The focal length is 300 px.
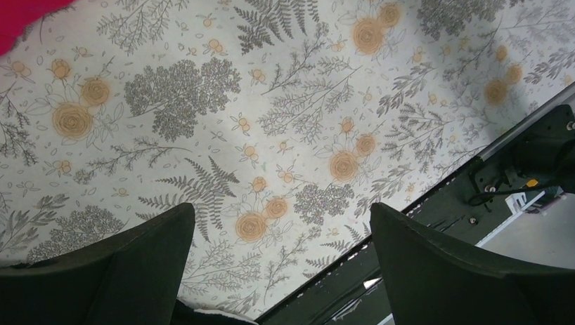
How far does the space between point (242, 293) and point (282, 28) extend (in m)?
0.345

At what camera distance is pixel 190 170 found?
367 mm

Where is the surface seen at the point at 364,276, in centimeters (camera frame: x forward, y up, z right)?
(43.8, -16.8, 11.3)

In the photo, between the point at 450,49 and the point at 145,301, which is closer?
the point at 145,301

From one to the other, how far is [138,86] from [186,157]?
0.313 feet

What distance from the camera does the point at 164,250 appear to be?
11.0 cm

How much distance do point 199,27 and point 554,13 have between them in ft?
1.688

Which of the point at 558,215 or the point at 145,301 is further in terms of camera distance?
the point at 558,215

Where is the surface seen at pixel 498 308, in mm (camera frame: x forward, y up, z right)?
(60, -29, 42)

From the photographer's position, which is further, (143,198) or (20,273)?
(143,198)

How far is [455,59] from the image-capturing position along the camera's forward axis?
0.426 meters

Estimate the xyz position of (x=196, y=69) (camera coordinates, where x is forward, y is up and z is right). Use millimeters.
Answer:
(354, 108, -106)

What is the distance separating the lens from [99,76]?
0.333 metres

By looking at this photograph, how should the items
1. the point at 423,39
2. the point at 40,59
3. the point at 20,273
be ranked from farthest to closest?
the point at 423,39 > the point at 40,59 > the point at 20,273

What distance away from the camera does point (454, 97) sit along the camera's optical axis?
434 mm

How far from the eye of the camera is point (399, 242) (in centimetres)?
11.0

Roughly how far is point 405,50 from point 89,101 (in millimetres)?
396

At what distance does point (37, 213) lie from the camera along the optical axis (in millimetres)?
337

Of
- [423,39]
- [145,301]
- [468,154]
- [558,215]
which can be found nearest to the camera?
[145,301]

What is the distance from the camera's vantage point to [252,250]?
39.7 centimetres

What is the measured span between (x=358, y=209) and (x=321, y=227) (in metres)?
0.059

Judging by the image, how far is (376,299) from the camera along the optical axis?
0.446 meters

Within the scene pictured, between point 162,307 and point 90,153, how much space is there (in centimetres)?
29.9
